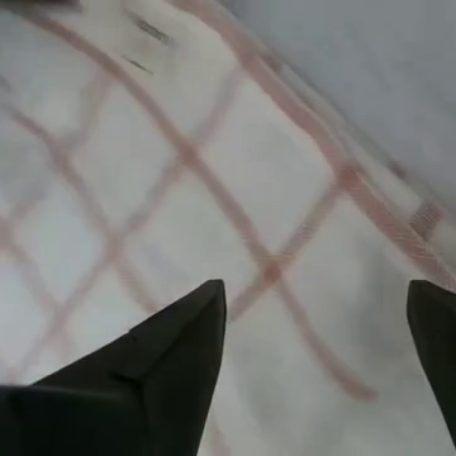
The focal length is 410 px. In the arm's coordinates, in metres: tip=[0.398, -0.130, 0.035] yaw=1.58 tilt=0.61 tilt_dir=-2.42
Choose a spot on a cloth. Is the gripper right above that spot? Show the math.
Cloth: pixel (295, 241)
Spot straight below the gripper: (357, 297)
Error right in the image: about -0.022 m
Error up in the image: about 0.019 m
Image right, in the arm's axes = (cos(yaw), sin(yaw)) = (cos(1.58), sin(1.58)) = (-0.009, 1.000)
Image up, in the arm's axes = (-sin(yaw), cos(yaw)) = (-1.000, -0.009)
Move = error right * image right + error up * image up = -0.022 * (-0.009, 1.000) + 0.019 * (-1.000, -0.009) = (-0.019, -0.022) m
New position = tip + move = (0.398, -0.130) + (-0.019, -0.022) = (0.379, -0.152) m
Length of the move = sqrt((-0.019)^2 + (-0.022)^2) = 0.029 m
Lined up (within 0.02 m)? 0.029 >= 0.02, so no
